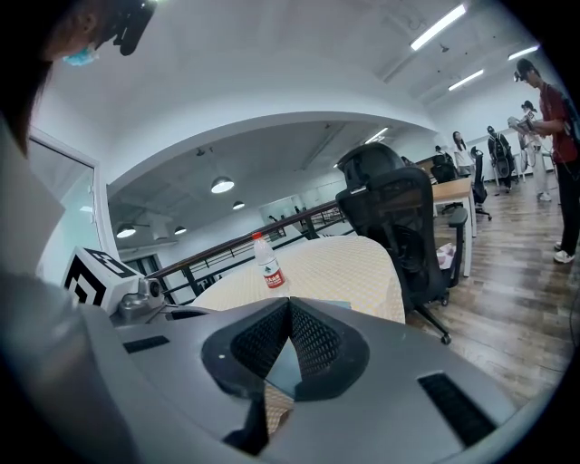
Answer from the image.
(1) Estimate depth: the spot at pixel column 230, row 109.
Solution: About 113.5 cm
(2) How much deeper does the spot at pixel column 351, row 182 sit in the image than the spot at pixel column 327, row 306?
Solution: About 46.1 cm
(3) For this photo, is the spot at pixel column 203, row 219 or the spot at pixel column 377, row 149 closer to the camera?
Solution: The spot at pixel column 377, row 149
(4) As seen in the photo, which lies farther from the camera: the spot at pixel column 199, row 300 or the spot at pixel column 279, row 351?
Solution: The spot at pixel column 199, row 300
